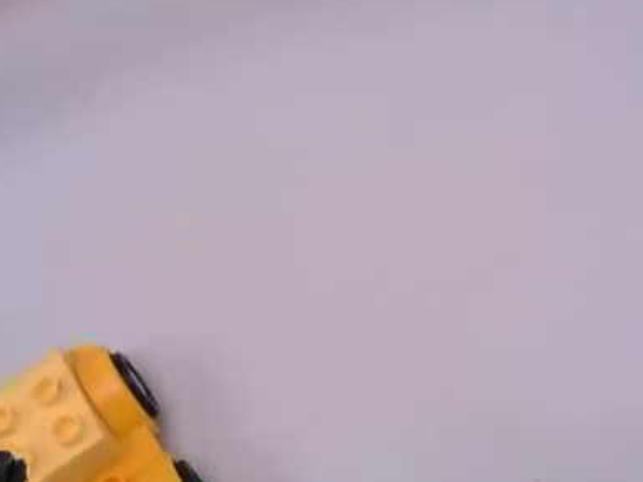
- the spot at pixel (231, 161) camera range: 30.1 centimeters
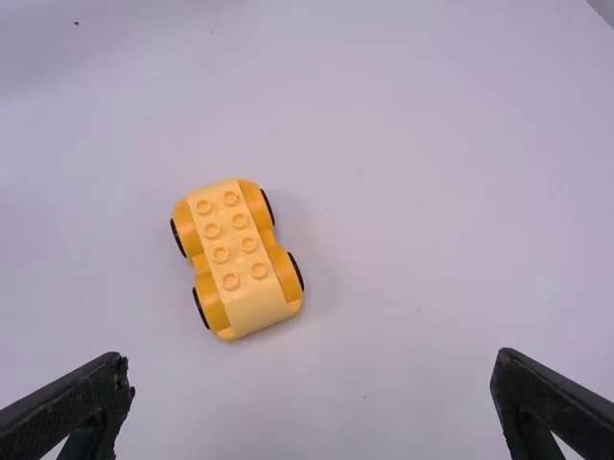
- the spot at pixel (377, 346) camera range: 22.7 centimeters
